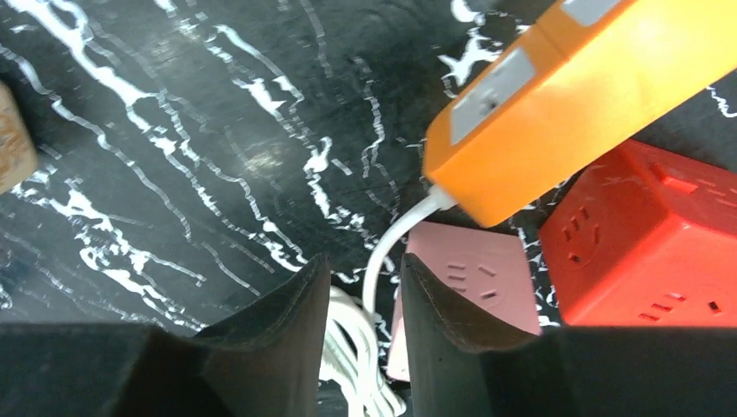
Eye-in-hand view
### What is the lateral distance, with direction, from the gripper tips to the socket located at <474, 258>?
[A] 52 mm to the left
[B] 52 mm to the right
B

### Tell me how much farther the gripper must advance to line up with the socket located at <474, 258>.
15 mm

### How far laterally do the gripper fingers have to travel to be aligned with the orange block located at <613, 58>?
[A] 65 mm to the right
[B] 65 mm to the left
A

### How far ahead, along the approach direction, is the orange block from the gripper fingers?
10 mm

